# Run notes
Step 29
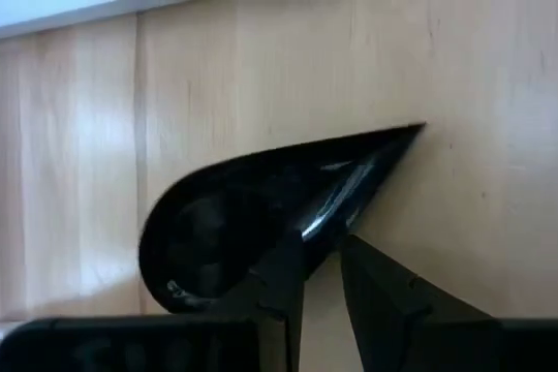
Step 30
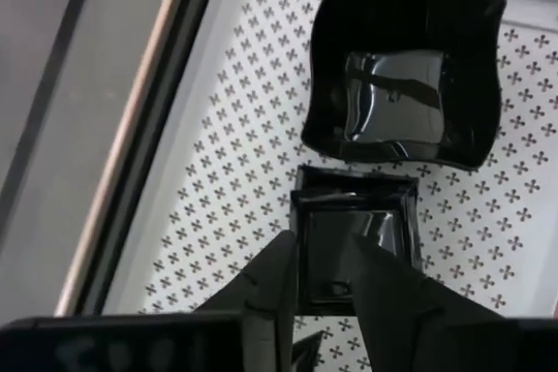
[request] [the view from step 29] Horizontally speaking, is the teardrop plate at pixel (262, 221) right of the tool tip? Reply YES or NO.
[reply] NO
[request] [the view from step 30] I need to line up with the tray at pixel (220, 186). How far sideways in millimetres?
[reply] left by 58
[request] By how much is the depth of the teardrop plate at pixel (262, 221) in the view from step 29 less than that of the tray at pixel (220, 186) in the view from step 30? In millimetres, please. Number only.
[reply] 113
